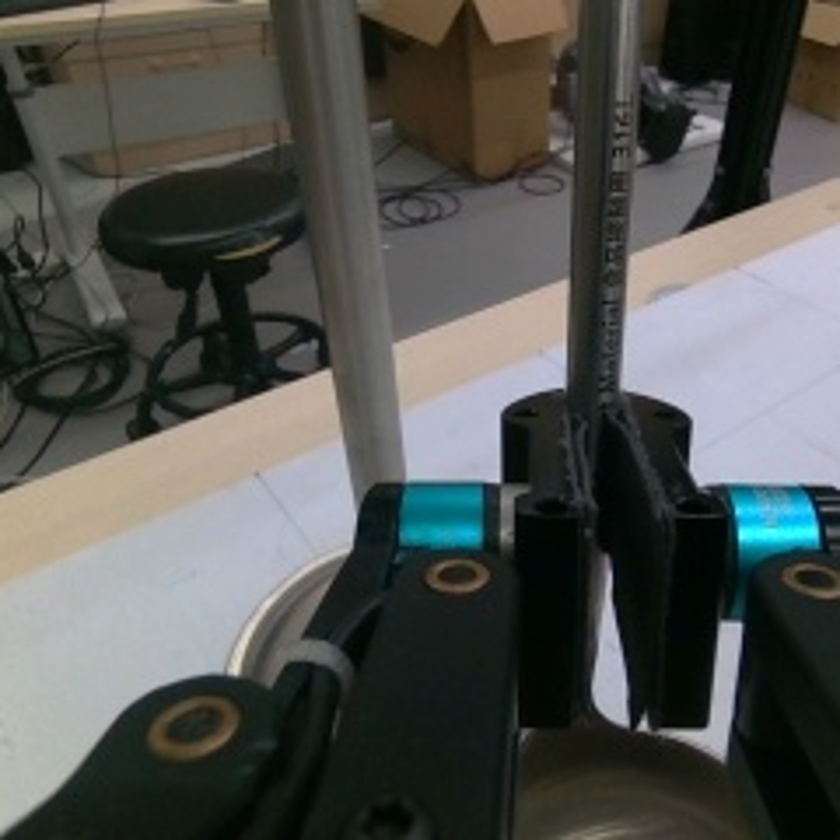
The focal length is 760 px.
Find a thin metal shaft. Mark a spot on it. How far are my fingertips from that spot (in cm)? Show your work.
Where the fingertips would meet: pixel (579, 470), depth ≈ 11.4 cm
Thin metal shaft: pixel (337, 138), depth ≈ 17.2 cm
Ahead = object depth − fingertip depth = 17.2 − 11.4 = 5.8 cm
Right of the fingertips ≈ -5.0 cm
Down from the fingertips ≈ -7.1 cm
Total distance = √(ahead² + right² + down²) = √(5.8² + (-5.0)² + (-7.1)²) = 10.4 cm
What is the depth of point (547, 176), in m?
2.507
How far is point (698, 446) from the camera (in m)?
0.441
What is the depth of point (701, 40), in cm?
326.6
